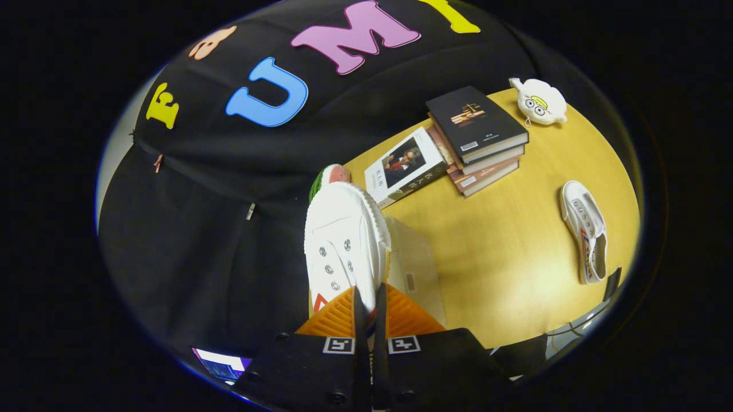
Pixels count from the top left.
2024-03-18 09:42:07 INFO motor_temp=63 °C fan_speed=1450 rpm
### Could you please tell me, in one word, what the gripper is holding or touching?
Shoe

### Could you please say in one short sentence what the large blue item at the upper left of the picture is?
It is a blue letter U.

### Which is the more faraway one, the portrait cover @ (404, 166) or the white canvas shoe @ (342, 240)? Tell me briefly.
I'd go with the portrait cover.

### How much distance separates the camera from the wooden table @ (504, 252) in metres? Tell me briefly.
0.313 metres, roughly.

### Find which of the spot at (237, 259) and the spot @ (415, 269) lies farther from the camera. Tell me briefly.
The spot at (237, 259), it's more distant.

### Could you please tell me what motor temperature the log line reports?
63 °C

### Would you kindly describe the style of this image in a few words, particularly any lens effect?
Fisheye view with dark edges

